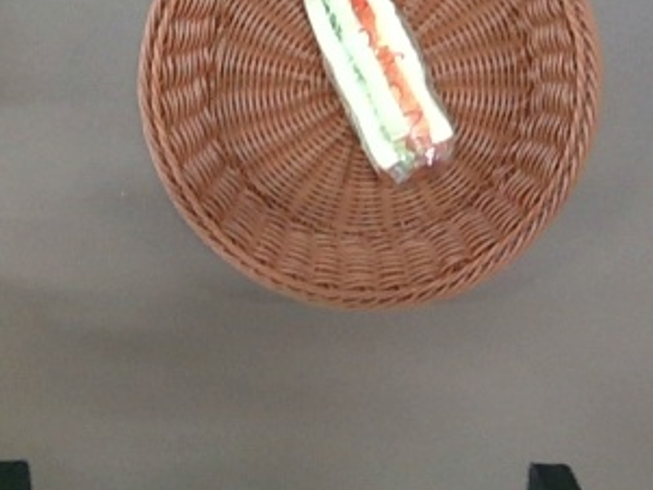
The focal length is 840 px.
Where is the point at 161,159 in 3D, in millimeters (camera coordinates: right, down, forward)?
(-107, -56, 547)

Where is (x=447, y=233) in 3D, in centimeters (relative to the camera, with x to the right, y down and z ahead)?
(8.4, -0.9, 58.3)

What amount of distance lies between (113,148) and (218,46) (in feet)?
0.354

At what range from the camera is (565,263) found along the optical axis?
0.615m

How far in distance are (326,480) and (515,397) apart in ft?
0.531

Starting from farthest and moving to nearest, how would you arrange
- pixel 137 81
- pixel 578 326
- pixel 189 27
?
pixel 578 326 > pixel 137 81 > pixel 189 27

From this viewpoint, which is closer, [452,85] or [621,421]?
[452,85]

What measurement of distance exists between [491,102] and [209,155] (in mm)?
196

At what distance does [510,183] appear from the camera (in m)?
0.569

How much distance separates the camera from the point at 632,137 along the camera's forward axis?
23.11 inches

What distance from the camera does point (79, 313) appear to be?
2.097 ft

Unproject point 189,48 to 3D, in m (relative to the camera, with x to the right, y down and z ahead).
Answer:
(-0.090, -0.129, 0.551)

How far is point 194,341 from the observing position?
0.642 metres

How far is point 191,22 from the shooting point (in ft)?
1.780

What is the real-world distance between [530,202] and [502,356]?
140 millimetres

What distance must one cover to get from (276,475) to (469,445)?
15.3cm

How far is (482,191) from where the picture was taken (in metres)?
0.582

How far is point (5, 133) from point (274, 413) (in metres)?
0.287

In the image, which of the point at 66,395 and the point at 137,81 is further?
the point at 66,395

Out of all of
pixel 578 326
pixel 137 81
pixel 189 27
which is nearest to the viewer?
pixel 189 27

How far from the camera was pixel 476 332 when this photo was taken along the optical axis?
0.633m

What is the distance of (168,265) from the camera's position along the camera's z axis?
626mm

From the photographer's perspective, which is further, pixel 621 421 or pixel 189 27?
pixel 621 421
